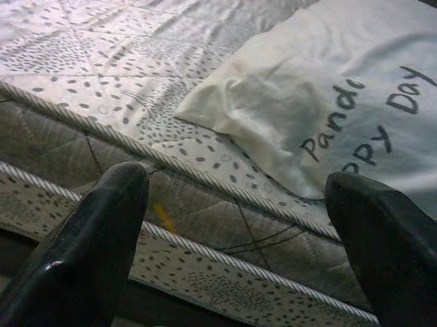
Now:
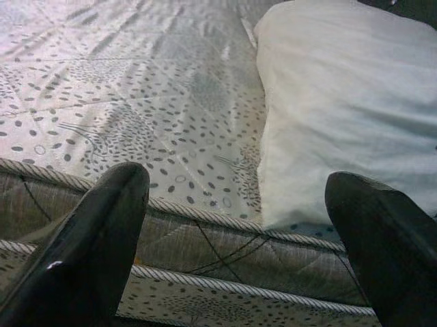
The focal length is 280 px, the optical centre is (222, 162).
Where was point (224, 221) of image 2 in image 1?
[264, 204]
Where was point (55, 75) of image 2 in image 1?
[122, 47]
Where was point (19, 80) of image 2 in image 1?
[91, 47]
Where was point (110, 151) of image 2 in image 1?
[164, 121]
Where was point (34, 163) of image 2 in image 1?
[97, 120]
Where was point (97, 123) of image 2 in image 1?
[155, 95]
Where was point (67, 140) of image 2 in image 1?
[126, 105]
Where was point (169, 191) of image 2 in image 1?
[214, 167]
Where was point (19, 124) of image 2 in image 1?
[87, 85]
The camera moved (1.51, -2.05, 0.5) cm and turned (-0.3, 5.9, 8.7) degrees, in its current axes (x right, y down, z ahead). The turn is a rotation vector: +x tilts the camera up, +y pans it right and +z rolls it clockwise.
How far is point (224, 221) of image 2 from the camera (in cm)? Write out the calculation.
Match in image 1: (264, 204)
Lens distortion: small
Corrected for the turn = (264, 204) rotated by (0.3, -5.9, -8.7) degrees = (241, 197)
Parallax in y = 197 − 221 = -24 px
Pixels from centre = 197 − 162 = 35 px
Depth = (focal length × move down − pixels from centre × move ahead) / parallax = (280 × (-2.05) − 35 × 0.5) / (-24) = (-574 − 17.5) / (-24) = -591.5 / (-24) = 24.6 cm
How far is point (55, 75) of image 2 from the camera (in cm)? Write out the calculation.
Match in image 1: (122, 47)
Lens distortion: small
Corrected for the turn = (122, 47) rotated by (0.3, -5.9, -8.7) degrees = (70, 59)
Parallax in y = 59 − 75 = -16 px
Pixels from centre = 59 − 162 = -103 px
Depth = (focal length × move down − pixels from centre × move ahead) / parallax = (280 × (-2.05) − (-103) × 0.5) / (-16) = (-574 − (-51.5)) / (-16) = -522.5 / (-16) = 32.7 cm
